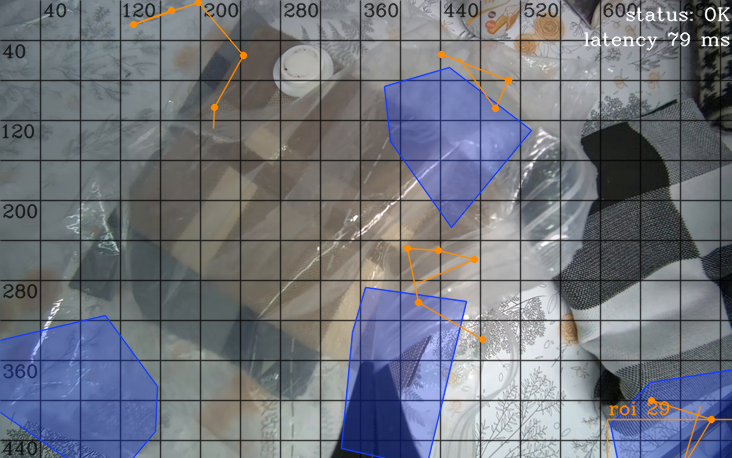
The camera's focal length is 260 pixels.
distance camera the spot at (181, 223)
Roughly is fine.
Around 229 millimetres.
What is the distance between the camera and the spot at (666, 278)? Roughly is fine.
Around 256 millimetres.
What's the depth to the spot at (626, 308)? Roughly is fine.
Around 258 millimetres.
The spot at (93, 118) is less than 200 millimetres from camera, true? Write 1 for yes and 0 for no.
0
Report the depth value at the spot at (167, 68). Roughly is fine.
Around 281 millimetres.
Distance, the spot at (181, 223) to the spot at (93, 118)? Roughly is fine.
Around 165 millimetres.
